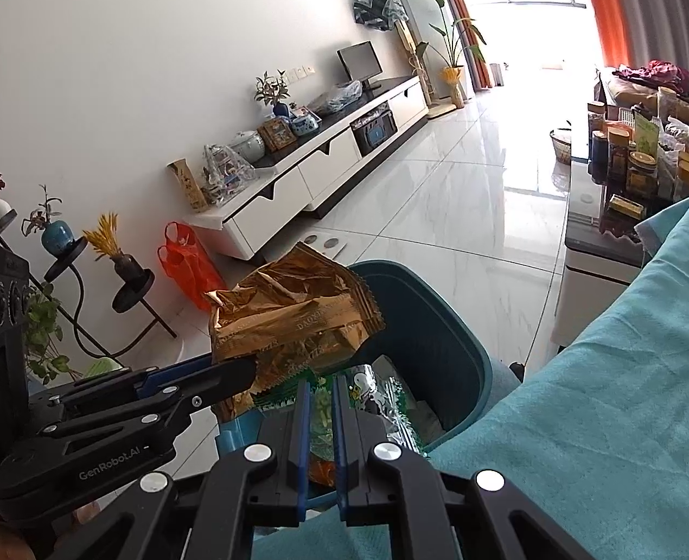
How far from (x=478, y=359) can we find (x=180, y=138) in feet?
5.71

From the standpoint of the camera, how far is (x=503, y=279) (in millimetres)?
1115

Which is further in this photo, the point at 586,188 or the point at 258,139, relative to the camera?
the point at 258,139

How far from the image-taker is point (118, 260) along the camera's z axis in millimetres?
1151

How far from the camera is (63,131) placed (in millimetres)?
1003

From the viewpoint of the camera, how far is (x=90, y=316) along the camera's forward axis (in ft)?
4.09

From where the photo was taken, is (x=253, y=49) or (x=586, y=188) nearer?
(x=586, y=188)

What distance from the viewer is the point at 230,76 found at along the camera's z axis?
1562mm

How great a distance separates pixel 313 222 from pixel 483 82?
2578 mm

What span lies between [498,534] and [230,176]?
5.565 feet

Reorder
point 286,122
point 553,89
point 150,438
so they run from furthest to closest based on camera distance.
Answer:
1. point 553,89
2. point 286,122
3. point 150,438

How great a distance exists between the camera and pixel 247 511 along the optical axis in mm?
59

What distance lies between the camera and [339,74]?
2148mm

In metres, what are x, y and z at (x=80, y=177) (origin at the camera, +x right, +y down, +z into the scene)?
(-1.193, -0.510, 1.122)

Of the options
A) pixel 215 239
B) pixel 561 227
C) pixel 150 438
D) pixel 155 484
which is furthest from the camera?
pixel 215 239

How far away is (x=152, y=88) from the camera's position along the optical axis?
49.84 inches

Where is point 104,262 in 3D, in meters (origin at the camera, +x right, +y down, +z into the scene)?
(-1.109, -0.104, 1.260)

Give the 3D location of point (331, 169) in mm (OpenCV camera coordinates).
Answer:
(-64, -623, 1801)

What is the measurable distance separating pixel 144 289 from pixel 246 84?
128.8cm

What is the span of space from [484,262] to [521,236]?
232 millimetres

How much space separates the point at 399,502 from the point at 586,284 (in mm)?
750

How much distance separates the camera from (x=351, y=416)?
3.73 inches

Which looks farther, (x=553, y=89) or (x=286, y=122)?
(x=553, y=89)
